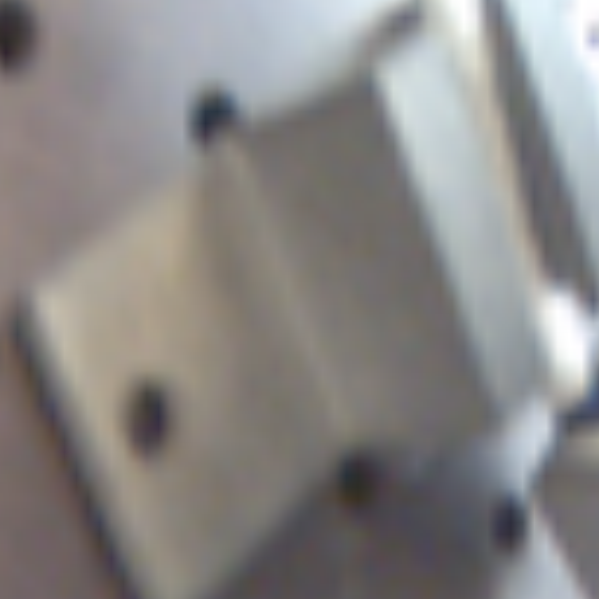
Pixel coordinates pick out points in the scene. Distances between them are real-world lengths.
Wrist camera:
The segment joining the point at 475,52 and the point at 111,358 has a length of 1.6 in.
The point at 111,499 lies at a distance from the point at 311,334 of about 1.0 in.
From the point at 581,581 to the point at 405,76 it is 2.0 in.
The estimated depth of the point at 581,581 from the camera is 5.3 in.
